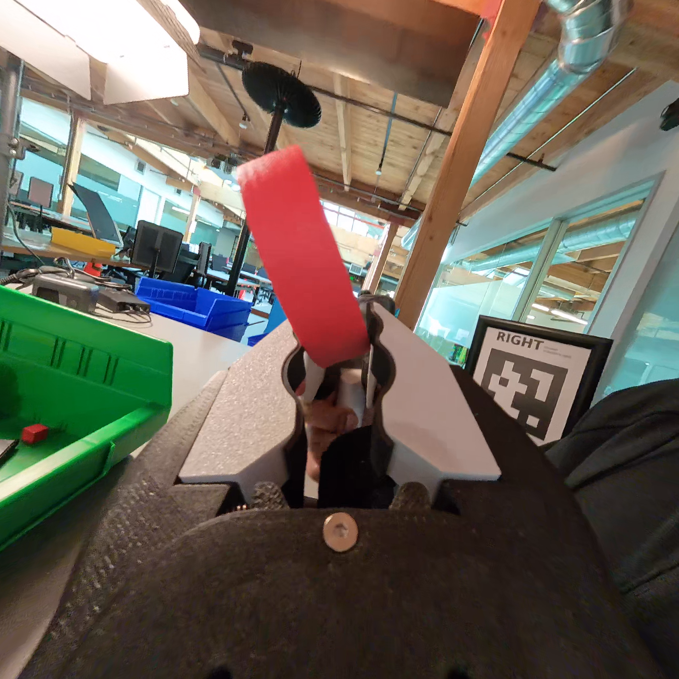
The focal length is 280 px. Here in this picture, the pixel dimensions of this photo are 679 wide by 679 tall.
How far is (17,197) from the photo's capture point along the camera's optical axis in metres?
3.87

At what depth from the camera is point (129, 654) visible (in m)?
0.04

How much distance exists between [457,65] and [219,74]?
11.886 feet

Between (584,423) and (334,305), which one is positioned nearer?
(334,305)

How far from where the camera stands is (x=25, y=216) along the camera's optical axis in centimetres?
392.1

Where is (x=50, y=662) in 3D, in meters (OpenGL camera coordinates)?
(-0.041, -0.046, -0.041)

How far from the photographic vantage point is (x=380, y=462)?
76 millimetres

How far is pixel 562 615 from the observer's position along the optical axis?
4.1 centimetres

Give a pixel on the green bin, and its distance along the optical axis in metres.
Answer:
(84, 367), 0.242 metres

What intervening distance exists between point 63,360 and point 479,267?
518.5cm

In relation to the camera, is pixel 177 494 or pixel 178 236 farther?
pixel 178 236

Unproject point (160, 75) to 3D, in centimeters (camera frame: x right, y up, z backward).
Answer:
(-31.2, 45.9, -49.5)

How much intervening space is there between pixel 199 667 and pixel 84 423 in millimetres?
289

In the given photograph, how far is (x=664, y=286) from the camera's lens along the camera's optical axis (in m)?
1.68

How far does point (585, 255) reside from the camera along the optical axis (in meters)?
3.28

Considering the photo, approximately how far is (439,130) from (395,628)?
396.3 cm

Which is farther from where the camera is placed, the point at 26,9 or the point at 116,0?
the point at 26,9

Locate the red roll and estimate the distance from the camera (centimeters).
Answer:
(301, 257), 8.9 centimeters

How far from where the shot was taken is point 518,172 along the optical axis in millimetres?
3529
